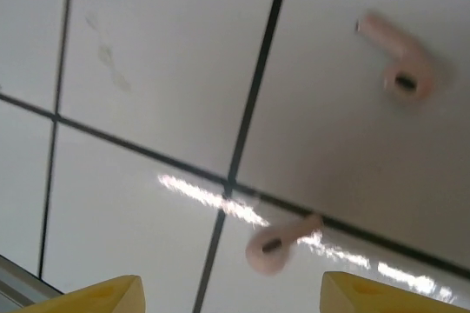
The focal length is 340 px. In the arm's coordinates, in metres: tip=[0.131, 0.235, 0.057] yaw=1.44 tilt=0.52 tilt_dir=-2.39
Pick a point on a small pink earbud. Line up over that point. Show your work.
Small pink earbud: at (410, 77)
Where the gripper would land: (271, 244)
Offset right in the image ≈ 0.044 m
Offset up in the image ≈ 0.057 m
Image right, in the arm's axes = (cos(yaw), sin(yaw)) = (cos(1.44), sin(1.44)) = (0.130, 0.991)
Image up, in the arm's axes = (-sin(yaw), cos(yaw)) = (-0.991, 0.130)
Move = offset right × image right + offset up × image up = 0.044 × (0.130, 0.991) + 0.057 × (-0.991, 0.130) = (-0.051, 0.051) m
Goal = tip + move = (0.131, 0.235) + (-0.051, 0.051) = (0.080, 0.286) m
Length of the move = √((-0.051)² + 0.051²) = 0.072 m
Lined up before moving (within 0.02 m)? 0.072 ≥ 0.02, so no
